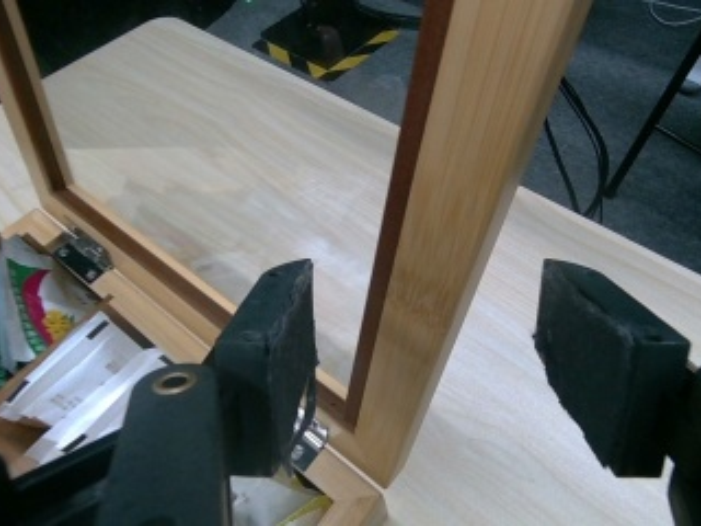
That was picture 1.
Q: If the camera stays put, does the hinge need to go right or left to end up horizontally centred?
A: right
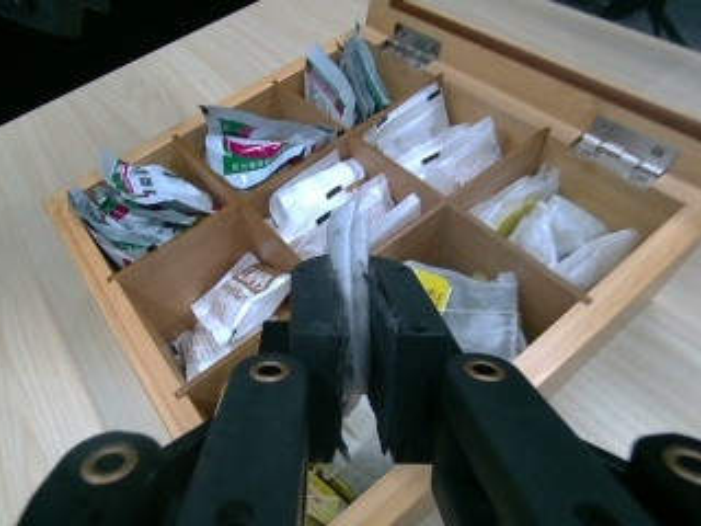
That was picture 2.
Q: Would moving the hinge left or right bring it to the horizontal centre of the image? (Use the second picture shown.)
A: left
